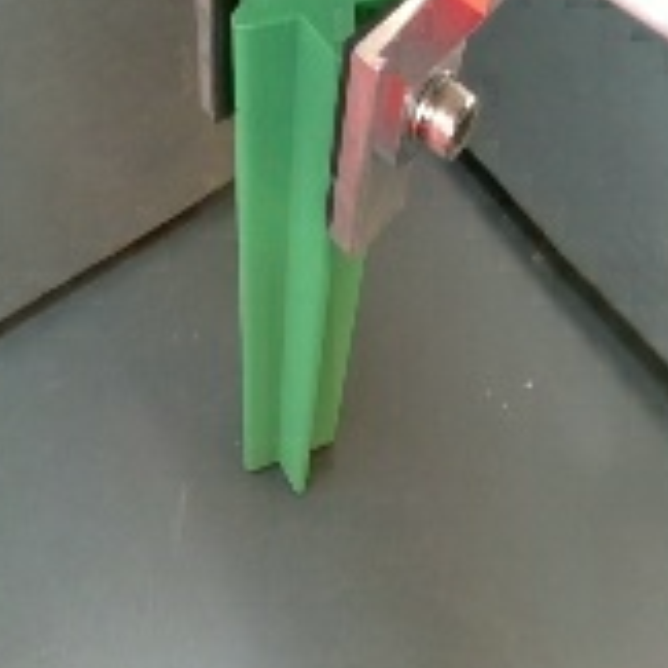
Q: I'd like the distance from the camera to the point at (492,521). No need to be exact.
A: 0.24 m
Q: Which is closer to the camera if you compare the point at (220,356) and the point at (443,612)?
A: the point at (443,612)
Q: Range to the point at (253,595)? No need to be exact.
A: 0.22 m
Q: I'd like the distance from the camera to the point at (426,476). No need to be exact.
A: 0.25 m
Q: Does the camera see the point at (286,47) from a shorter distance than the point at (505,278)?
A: yes
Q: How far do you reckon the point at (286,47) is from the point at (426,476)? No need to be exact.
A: 0.16 m
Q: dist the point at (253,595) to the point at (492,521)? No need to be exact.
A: 0.09 m
